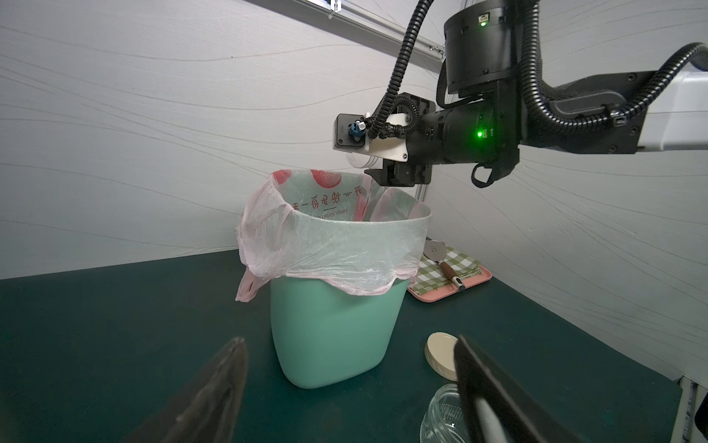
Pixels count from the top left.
By how much, and which way, is the beige lid off to the side of the gripper, in millimeters? Digits only. Count right as positive.
167
By how much, and which way, is the mint-green bin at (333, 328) off to the side of the gripper, in millimeters? Digits only. Count right as positive.
-21
how far is the mint-green bin in front of gripper along the direction its pointing
[millimeters] Digits only.
156
fingertips to the beige lid, forward component along the gripper's axis only, in millimeters? Digits only.
243
